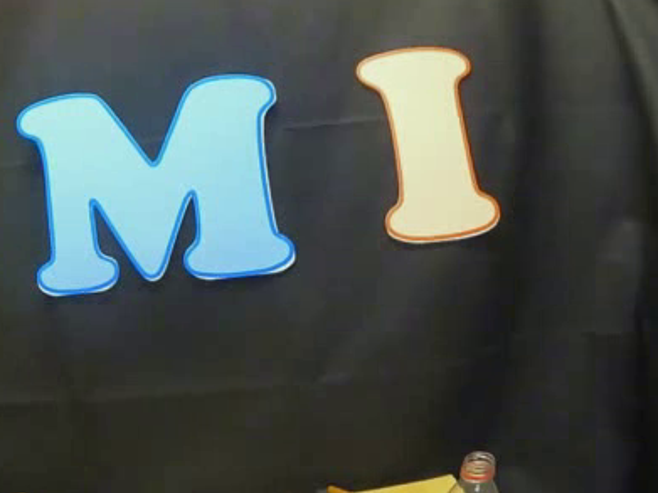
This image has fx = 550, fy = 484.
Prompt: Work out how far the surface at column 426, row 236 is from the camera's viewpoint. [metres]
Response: Estimated at 0.739 m.

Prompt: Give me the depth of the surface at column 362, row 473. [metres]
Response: Approximately 0.727 m.

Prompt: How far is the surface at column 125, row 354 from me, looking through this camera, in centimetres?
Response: Maybe 64.7 cm.

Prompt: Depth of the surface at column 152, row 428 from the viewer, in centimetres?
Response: It's roughly 65.7 cm from the lens.

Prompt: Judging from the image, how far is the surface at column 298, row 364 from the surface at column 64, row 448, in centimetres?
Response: It's about 35.3 cm.

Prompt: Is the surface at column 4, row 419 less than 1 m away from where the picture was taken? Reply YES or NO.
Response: YES

